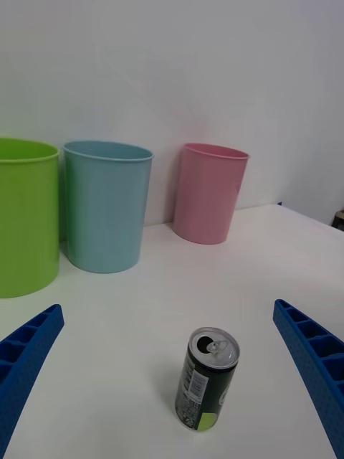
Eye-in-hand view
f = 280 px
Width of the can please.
roughly 50 mm

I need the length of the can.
roughly 114 mm

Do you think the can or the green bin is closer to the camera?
the can

